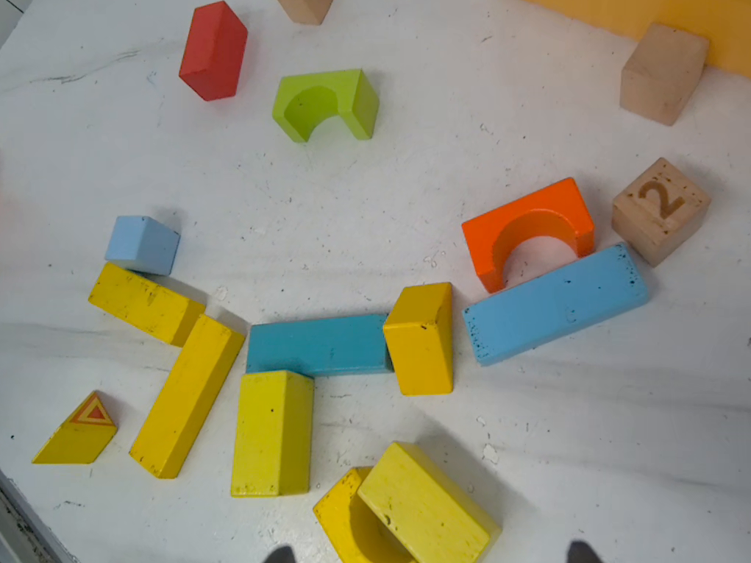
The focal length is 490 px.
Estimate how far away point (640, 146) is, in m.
0.268
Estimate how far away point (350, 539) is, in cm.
22.9
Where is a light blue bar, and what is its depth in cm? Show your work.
Position in the image: (596, 287)
Opposite edges: (472, 339), (638, 271)
Span in pixels = √((638 − 472)² + (339 − 271)²) = 179 px
Physical span ≈ 8.6 cm
Depth = focal length × physical span / span in pixels = 490 × 8.6 / 179 = 23.5 cm
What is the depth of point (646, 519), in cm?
21.9
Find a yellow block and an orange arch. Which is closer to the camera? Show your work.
Yellow block: pixel (425, 508), depth ≈ 22.1 cm
Orange arch: pixel (547, 213), depth ≈ 24.4 cm
Depths: 22.1 < 24.4
Answer: yellow block
